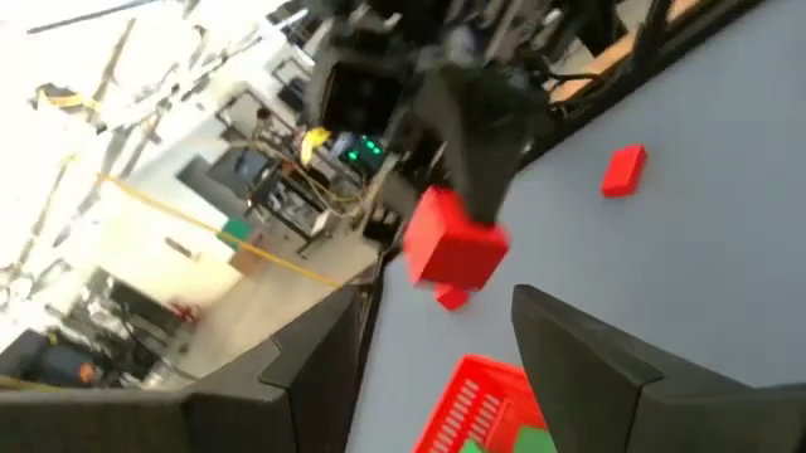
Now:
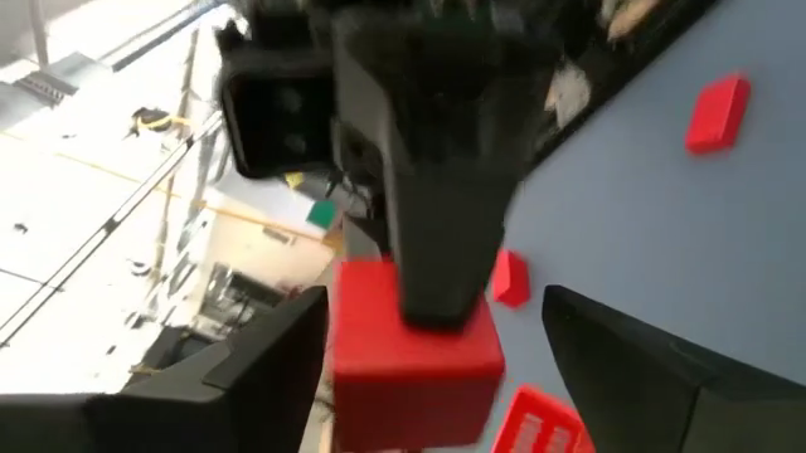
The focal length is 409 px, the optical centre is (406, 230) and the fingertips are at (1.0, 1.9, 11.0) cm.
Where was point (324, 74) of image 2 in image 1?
[394, 78]
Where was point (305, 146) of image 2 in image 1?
[364, 119]
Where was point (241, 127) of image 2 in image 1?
[329, 97]
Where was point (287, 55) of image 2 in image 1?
[376, 61]
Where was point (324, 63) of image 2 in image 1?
[397, 72]
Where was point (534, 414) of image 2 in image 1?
[472, 381]
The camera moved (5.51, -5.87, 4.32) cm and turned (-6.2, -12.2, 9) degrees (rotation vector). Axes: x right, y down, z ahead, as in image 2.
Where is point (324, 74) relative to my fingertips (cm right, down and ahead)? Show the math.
Same point in image 1: (394, 78)
Lens distortion: small
Corrected for the turn = (394, 78) rotated by (6.2, 12.2, -9) degrees = (454, 20)
Disparity in x = 454 - 324 = 130 px
Pixels from centre = 454 - 406 = 48 px
Depth = (focal length · move right - pixels from centre · move ahead) / disparity = (409 · 5.51 - 48 · 4.32) / 130 = (2253.59 - 207.36) / 130 = 2046.23 / 130 = 15.7 cm
Right of the camera = (x - centre x) · depth / focal length = (324 - 406) · 15.7 / 409 = -3.1 cm
Down from the camera = (y - centre y) · depth / focal length = (74 - 230) · 15.7 / 409 = -6.0 cm
Offset = (right, down, depth) - fingertips = (-3.1, -6.0, 15.7) - (1.0, 1.9, 11.0) = (-4.1, -7.9, 4.7) cm
Is that point where the fingertips would close? no
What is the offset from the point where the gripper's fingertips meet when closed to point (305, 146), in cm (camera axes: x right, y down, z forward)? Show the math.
Same point in image 1: (364, 119)
Lens distortion: small
Corrected for the turn = (364, 119) rotated by (6.2, 12.2, -9) degrees = (430, 72)
Disparity in x = 430 - 305 = 125 px
Pixels from centre = 430 - 406 = 24 px
Depth = (focal length · move right - pixels from centre · move ahead) / disparity = (409 · 5.51 - 24 · 4.32) / 125 = (2253.59 - 103.68) / 125 = 2149.91 / 125 = 17.2 cm
Right of the camera = (x - centre x) · depth / focal length = (305 - 406) · 17.2 / 409 = -4.2 cm
Down from the camera = (y - centre y) · depth / focal length = (146 - 230) · 17.2 / 409 = -3.5 cm
Offset = (right, down, depth) - fingertips = (-4.2, -3.5, 17.2) - (1.0, 1.9, 11.0) = (-5.2, -5.4, 6.2) cm
Is that point where the fingertips would close? no
